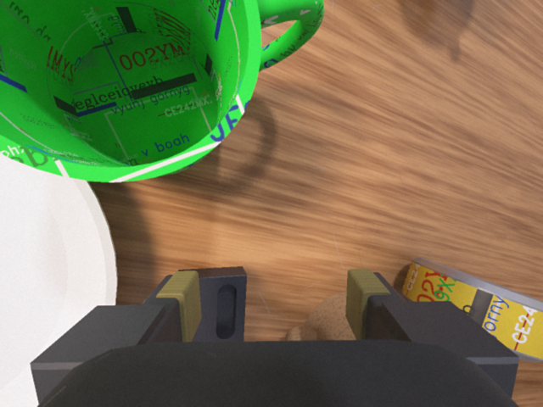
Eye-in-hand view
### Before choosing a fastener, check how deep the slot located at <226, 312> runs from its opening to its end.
Around 8 millimeters.

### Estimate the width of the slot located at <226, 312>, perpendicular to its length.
Around 12 millimeters.

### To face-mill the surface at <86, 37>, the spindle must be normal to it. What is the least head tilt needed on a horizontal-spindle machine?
Around 0°.

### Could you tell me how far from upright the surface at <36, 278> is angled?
Around 90°.

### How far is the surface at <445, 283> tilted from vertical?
Around 11°.

